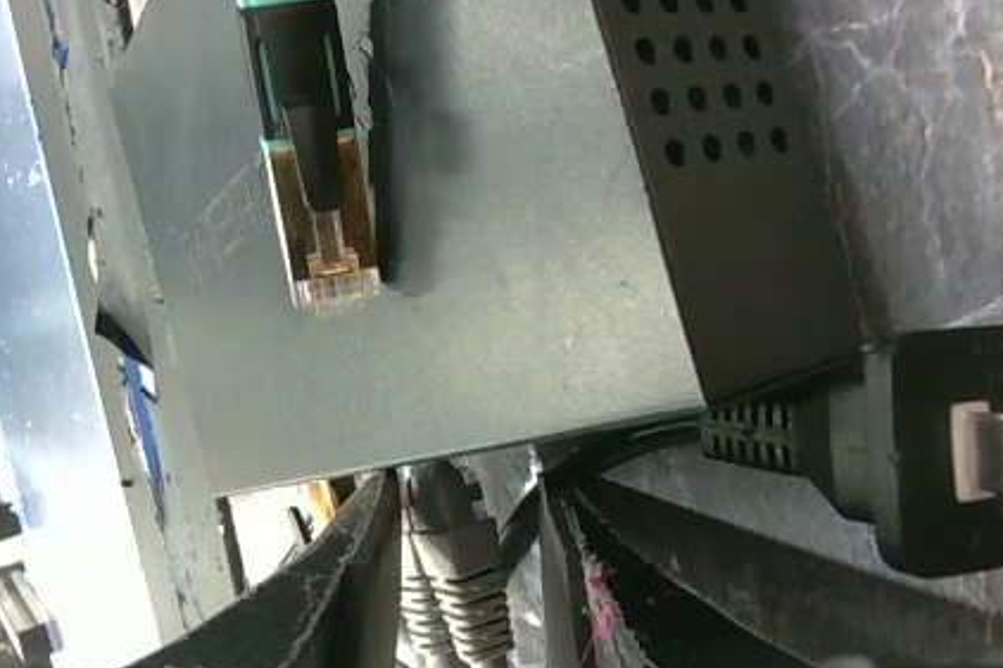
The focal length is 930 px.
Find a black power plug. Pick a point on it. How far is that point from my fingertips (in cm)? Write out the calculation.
Where the fingertips would meet: pixel (470, 506), depth ≈ 14.9 cm
Black power plug: pixel (871, 431), depth ≈ 7.7 cm
Forward = object depth − fingertip depth = 7.7 − 14.9 = -7.2 cm
Right of the fingertips ≈ 3.4 cm
Down from the fingertips ≈ -1.6 cm
Straight-line distance = √(forward² + right² + down²) = √((-7.2)² + 3.4² + (-1.6)²) = 8.1 cm
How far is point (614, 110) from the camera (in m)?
0.084
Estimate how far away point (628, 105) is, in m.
0.083
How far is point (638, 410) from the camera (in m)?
0.089
